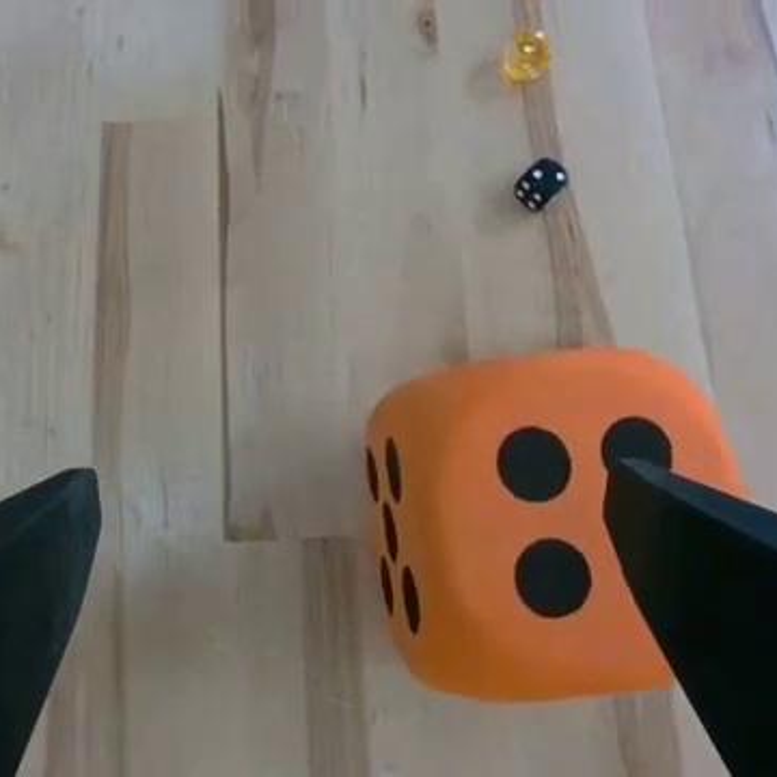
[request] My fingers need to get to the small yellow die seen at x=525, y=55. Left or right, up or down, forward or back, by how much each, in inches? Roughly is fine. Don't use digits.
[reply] three inches right, then three inches up, then eight inches forward
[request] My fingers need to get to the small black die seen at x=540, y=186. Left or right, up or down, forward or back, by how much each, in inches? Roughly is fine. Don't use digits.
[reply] three inches right, then one inch up, then seven inches forward
